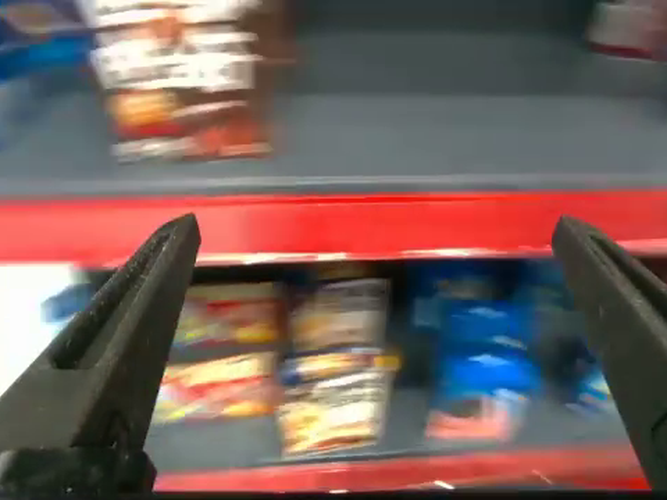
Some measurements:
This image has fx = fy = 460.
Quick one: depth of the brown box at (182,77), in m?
0.241 meters.

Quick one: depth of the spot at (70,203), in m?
0.248 meters.

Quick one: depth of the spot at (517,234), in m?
0.277 meters.

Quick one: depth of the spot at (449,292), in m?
0.604 meters.

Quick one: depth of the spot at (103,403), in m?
0.075 meters.

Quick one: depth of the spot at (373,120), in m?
0.324 meters.

